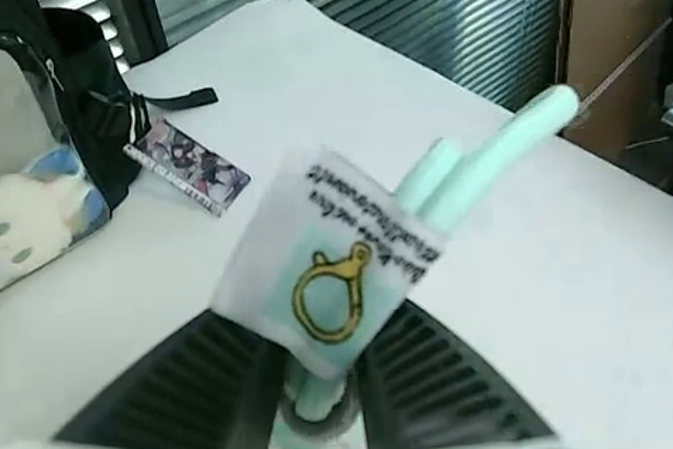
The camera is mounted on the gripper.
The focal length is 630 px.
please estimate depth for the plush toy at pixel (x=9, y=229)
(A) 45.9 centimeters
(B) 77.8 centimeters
(A)

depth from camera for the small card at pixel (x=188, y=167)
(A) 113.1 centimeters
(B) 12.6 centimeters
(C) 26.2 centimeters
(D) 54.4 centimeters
(D)

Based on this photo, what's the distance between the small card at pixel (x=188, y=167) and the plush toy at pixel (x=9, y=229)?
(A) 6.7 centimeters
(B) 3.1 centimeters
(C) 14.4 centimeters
(C)

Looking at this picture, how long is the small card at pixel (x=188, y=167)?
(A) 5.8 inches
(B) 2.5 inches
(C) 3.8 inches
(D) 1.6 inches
(C)

